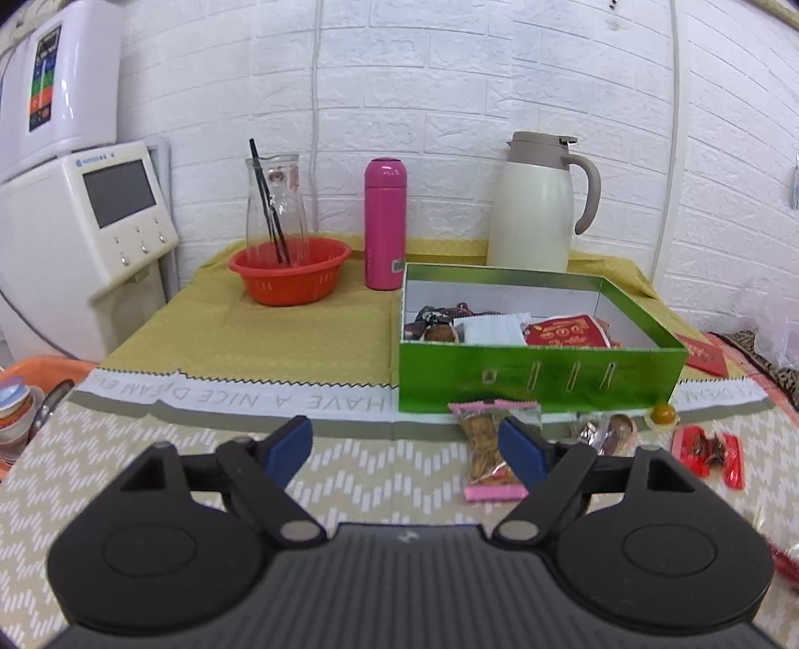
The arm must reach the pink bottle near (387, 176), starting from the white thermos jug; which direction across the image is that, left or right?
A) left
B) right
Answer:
A
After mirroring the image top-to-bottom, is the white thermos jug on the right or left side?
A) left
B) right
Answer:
B
